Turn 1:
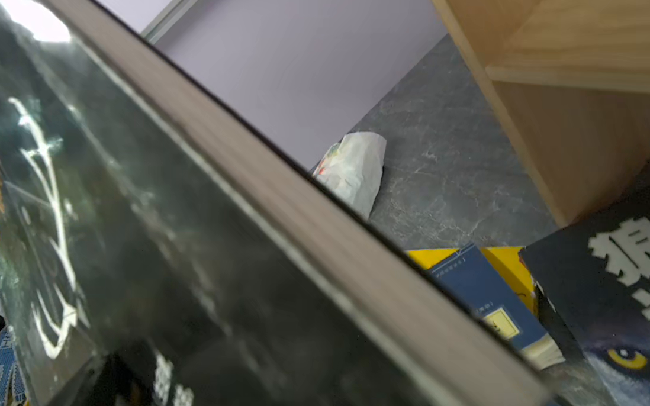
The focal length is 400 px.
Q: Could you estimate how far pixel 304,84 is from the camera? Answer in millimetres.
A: 763
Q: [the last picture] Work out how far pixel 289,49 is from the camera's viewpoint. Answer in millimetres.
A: 729
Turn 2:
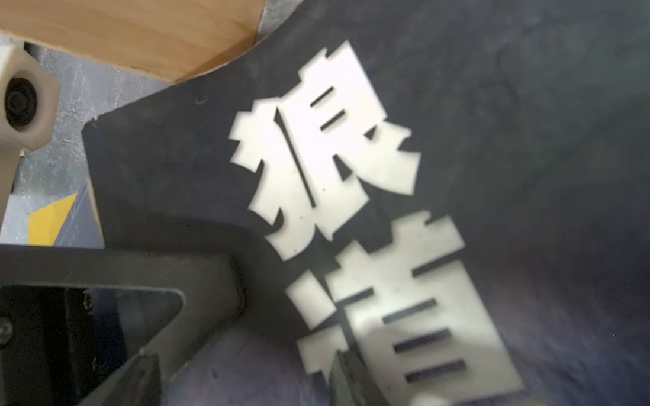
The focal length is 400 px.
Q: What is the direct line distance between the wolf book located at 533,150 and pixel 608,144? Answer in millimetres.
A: 12
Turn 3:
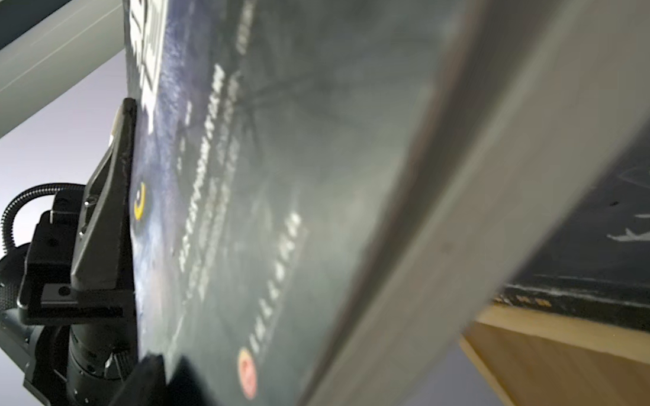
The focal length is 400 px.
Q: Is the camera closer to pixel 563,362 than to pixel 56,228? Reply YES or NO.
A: NO
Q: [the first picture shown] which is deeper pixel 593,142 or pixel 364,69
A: pixel 364,69
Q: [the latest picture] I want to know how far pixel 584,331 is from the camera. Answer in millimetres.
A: 188
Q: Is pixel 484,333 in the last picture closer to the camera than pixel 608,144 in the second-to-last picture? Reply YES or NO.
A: NO
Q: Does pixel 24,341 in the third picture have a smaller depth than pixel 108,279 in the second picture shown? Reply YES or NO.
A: NO
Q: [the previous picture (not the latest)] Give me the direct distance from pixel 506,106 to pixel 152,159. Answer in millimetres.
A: 109
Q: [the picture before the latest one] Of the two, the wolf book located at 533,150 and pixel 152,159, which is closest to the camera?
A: wolf book located at 533,150
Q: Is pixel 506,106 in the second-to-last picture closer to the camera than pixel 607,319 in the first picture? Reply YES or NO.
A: YES
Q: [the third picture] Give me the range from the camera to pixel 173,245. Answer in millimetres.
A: 95
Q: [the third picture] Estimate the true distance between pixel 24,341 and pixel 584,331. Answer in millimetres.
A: 302
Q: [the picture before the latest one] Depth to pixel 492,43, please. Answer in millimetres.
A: 100
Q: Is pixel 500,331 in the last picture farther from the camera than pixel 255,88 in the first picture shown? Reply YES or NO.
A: NO
